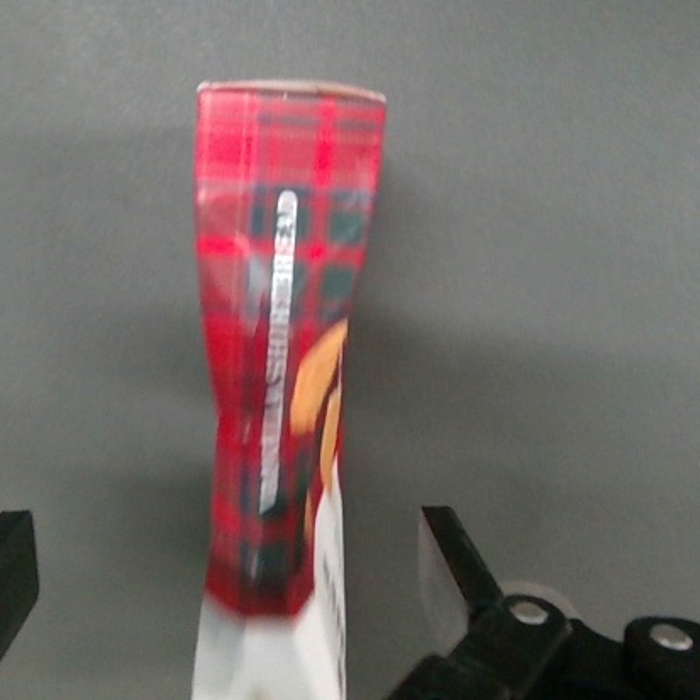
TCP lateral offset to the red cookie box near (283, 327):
15mm right
